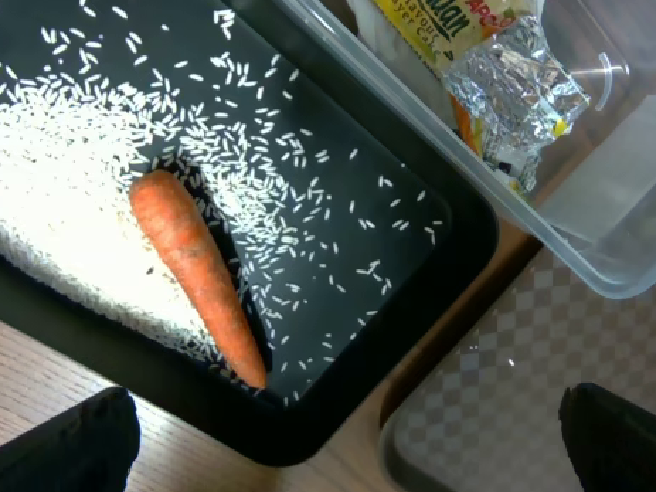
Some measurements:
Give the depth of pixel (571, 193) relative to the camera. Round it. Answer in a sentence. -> The camera is 10 inches from pixel (571, 193).
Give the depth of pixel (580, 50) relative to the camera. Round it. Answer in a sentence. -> The camera is 10 inches from pixel (580, 50).
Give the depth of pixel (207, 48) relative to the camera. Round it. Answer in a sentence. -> The camera is 9 inches from pixel (207, 48).
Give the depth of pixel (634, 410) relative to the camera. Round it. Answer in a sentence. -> The camera is 3 inches from pixel (634, 410).
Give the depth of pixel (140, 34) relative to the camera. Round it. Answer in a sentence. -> The camera is 9 inches from pixel (140, 34).
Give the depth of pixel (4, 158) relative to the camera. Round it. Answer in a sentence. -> The camera is 9 inches from pixel (4, 158).
